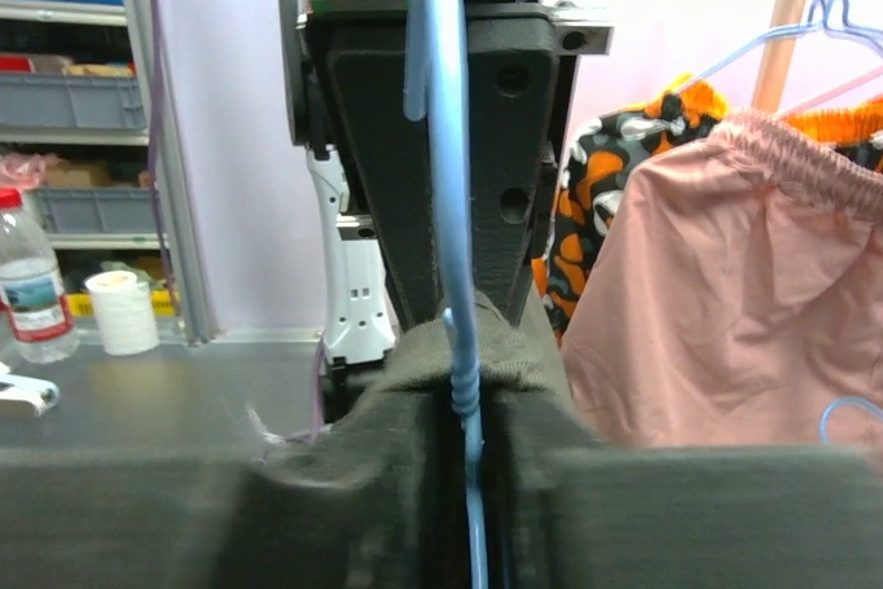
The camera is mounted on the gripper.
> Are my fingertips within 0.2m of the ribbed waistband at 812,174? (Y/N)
N
